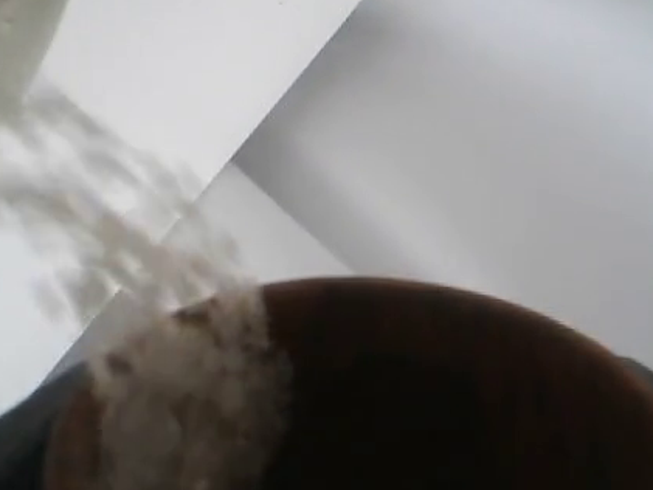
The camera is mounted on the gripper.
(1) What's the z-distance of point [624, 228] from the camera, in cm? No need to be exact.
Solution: About 38 centimeters from the camera.
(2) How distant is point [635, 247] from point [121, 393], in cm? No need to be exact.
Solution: approx 34 centimeters
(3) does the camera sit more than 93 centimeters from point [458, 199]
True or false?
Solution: false
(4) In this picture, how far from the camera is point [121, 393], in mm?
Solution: Close to 100 millimeters.
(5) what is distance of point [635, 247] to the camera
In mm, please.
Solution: Roughly 381 millimeters from the viewpoint.
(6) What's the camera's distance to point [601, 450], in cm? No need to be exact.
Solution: About 10 centimeters.
